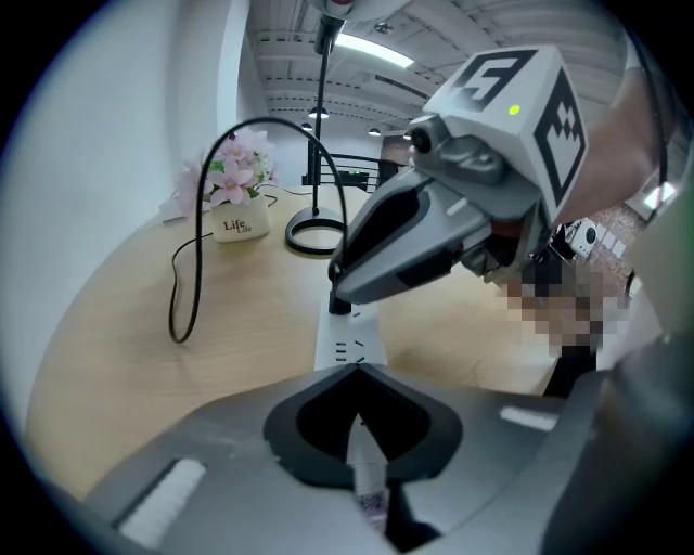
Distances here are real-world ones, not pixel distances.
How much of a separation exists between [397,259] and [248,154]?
0.893 ft

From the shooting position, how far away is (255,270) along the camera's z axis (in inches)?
9.02

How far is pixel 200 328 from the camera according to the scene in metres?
0.144

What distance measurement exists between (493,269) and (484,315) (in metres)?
0.130

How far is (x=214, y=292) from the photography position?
18.6 centimetres

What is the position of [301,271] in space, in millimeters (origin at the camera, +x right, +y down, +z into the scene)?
(-70, -12, 240)

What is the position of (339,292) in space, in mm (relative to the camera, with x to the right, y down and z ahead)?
(-6, 9, 116)

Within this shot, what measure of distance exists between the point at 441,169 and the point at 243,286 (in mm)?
253

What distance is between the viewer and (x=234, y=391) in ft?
0.360

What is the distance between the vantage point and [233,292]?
19.2cm

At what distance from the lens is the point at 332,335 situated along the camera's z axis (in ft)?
0.462

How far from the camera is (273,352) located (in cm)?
14.3

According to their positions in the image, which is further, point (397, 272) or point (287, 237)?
point (287, 237)

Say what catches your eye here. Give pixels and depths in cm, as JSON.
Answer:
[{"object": "white power strip", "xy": [350, 345], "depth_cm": 13.1}, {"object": "black plug", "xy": [341, 308], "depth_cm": 15.6}]

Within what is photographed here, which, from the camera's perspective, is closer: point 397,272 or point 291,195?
point 397,272

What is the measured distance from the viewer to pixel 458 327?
0.597 ft

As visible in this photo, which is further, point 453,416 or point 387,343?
point 387,343

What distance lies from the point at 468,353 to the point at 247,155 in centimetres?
40.1
